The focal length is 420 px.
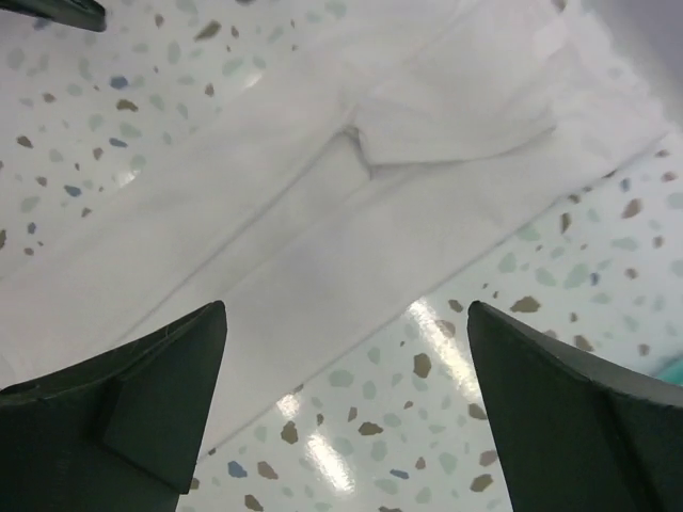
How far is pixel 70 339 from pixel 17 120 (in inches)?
7.89

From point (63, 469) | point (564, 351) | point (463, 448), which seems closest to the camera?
point (63, 469)

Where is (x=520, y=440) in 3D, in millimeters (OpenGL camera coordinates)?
(43, -45, -105)

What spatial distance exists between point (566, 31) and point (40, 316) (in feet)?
1.713

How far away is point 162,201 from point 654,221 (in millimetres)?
425

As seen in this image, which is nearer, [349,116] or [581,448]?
[581,448]

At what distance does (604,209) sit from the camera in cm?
35.7

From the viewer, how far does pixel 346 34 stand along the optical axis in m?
0.363

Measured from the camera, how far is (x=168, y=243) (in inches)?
14.30

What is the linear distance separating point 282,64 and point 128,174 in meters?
0.165

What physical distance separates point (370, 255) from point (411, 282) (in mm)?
41

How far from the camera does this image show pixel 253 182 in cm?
36.3

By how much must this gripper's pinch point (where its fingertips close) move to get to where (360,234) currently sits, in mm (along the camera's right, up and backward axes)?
(10, 42, -211)

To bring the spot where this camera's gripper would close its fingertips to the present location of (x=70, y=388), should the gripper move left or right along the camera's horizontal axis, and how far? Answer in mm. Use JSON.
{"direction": "left", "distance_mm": 48}

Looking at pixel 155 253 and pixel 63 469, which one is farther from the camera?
pixel 155 253

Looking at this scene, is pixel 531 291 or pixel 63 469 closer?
pixel 63 469

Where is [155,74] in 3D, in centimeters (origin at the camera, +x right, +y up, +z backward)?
(-17.1, 16.6, -36.6)

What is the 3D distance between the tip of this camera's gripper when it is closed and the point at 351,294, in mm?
211

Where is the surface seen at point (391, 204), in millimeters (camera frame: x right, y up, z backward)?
(35, 50, -359)

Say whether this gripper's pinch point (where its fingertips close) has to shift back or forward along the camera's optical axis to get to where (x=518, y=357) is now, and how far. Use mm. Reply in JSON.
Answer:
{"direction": "back", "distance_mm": 43}

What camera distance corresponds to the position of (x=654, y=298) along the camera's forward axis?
0.355 metres

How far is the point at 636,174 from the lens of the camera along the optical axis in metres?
0.357

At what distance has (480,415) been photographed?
1.170 feet

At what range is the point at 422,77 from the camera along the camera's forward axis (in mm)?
360

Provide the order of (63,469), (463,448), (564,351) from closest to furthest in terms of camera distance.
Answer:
(63,469) → (564,351) → (463,448)

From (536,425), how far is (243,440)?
1.043 ft

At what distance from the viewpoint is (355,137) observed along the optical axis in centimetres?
36.0
